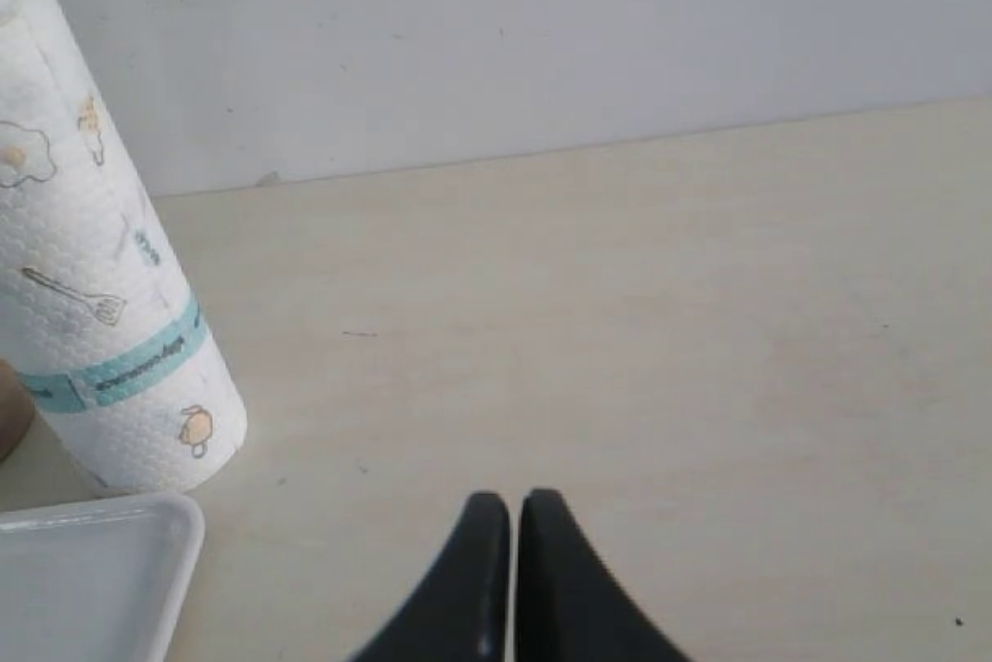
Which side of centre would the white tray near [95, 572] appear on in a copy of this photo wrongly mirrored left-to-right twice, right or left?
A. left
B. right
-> A. left
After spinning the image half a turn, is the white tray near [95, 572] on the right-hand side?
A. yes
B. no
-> A. yes
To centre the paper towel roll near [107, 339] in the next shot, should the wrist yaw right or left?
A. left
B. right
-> A. left
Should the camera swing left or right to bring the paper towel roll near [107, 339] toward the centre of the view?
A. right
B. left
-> B. left
